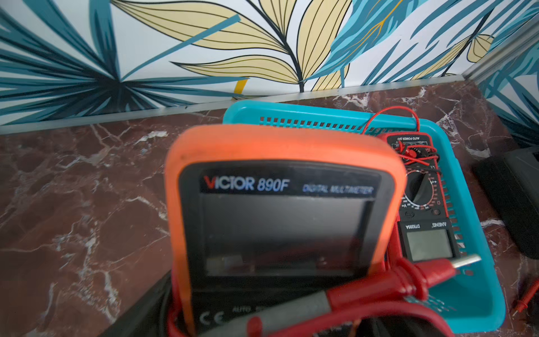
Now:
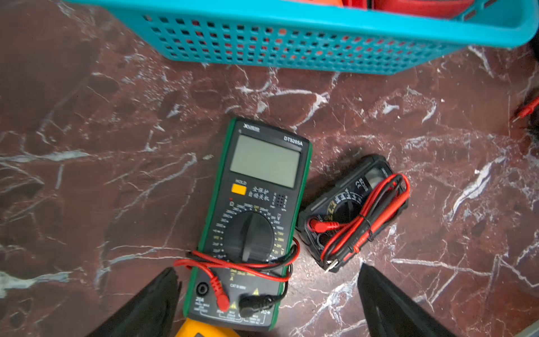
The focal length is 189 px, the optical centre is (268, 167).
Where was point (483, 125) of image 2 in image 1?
hidden
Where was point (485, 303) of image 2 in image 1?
out of view
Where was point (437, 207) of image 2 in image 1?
out of view
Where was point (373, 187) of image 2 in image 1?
out of view
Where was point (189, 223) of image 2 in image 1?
out of view
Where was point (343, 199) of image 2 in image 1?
out of view
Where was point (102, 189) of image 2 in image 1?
out of view
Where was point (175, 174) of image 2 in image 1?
out of view
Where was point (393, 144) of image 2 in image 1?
out of view
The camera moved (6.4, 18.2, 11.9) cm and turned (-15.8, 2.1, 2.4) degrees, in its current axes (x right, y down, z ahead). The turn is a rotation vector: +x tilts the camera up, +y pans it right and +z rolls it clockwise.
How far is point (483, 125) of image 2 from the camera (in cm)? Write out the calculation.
Same point in image 1: hidden, so can't triangulate
Estimated depth ≈ 26.4 cm
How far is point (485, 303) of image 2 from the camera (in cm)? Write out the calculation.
Same point in image 1: out of view, so can't triangulate
Estimated depth ≈ 23.7 cm
